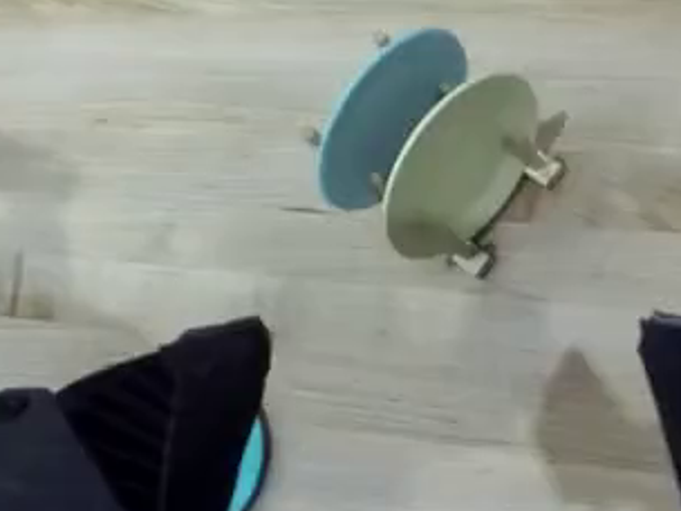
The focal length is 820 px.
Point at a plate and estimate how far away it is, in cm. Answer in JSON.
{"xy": [422, 63], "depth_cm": 42.1}
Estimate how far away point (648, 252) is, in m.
0.475
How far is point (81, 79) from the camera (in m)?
0.595
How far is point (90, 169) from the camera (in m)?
0.581
